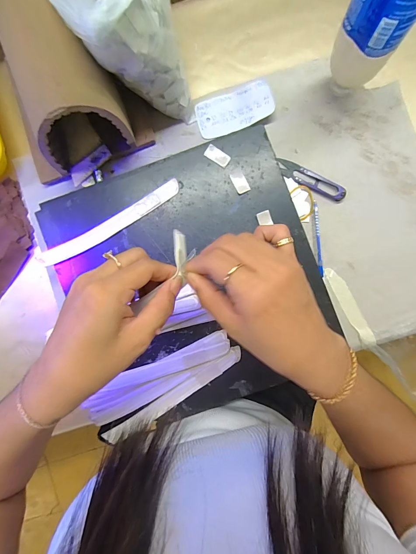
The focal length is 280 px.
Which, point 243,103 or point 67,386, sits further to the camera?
point 243,103

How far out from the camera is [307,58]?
0.39 metres

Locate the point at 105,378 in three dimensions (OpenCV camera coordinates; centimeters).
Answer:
(-7.1, 7.0, 19.7)

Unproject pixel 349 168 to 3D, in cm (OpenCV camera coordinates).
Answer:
(19.2, -14.8, 38.4)

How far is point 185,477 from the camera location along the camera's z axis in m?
0.22

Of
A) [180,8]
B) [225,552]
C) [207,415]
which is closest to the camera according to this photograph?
[225,552]

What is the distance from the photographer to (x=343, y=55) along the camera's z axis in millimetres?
326

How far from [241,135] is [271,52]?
15.1 cm

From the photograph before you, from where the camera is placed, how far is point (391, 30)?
25.9 centimetres

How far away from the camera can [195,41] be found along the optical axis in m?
0.38

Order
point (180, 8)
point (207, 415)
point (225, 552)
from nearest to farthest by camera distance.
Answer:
point (225, 552) → point (207, 415) → point (180, 8)

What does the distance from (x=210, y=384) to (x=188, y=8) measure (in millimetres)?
494

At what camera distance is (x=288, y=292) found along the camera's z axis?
192 mm

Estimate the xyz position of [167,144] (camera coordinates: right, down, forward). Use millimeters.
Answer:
(-57, -184, 393)

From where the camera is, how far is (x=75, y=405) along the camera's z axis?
0.655 ft

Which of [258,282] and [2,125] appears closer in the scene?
[258,282]

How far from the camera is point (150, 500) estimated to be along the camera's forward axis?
0.668 feet

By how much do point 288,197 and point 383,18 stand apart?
0.17 metres

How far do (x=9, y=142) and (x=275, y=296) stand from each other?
17.70 inches

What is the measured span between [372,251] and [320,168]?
0.13 metres

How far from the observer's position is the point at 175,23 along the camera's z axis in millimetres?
376

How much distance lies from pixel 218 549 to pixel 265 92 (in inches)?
18.15

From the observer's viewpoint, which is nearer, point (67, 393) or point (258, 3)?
point (67, 393)
